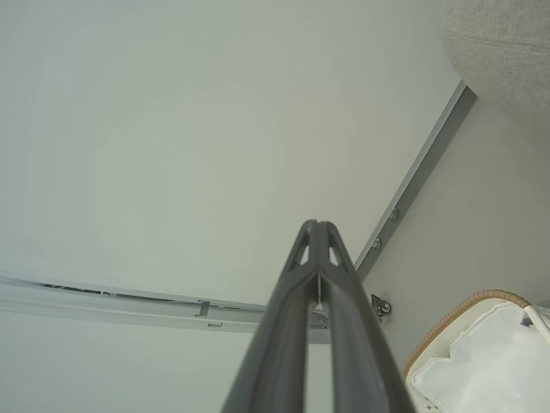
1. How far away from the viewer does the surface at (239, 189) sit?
67.8 centimetres.
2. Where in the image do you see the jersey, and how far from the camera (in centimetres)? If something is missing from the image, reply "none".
none
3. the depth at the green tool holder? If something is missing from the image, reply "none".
none
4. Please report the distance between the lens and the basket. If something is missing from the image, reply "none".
35.5 centimetres.
